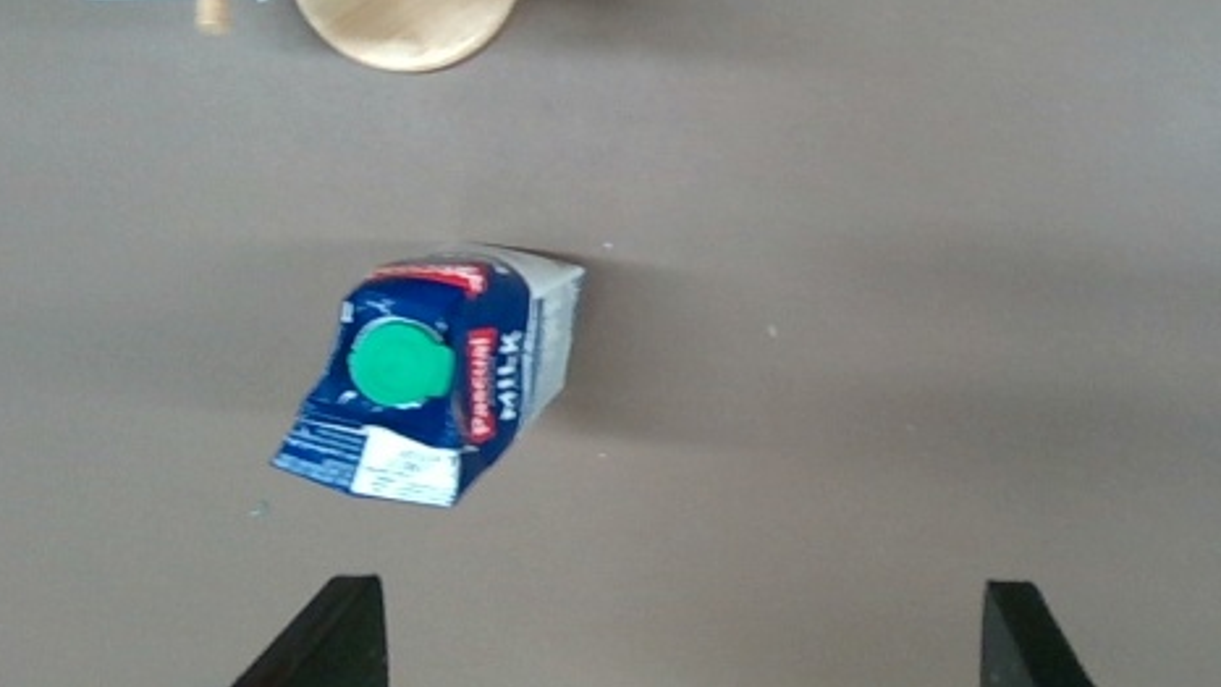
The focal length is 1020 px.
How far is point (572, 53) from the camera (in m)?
0.553
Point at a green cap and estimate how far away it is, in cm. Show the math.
Location: (399, 357)
Opposite edges: (349, 361), (454, 361)
Size in the image = 454 - 349 = 105 px
Real size: about 3.7 cm
Depth = focal length * real size / size in the image = 1020 * 3.7 / 105 = 35.9 cm
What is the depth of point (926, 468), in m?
0.579
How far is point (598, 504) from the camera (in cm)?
58.2
